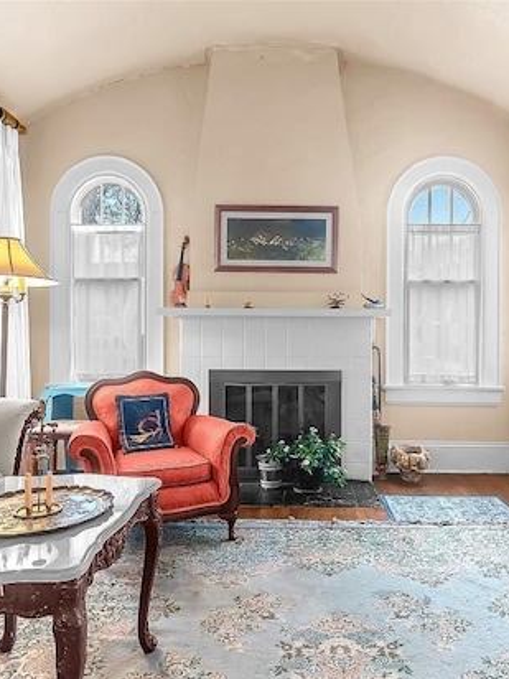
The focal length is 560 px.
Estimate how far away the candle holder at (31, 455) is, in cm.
171.7
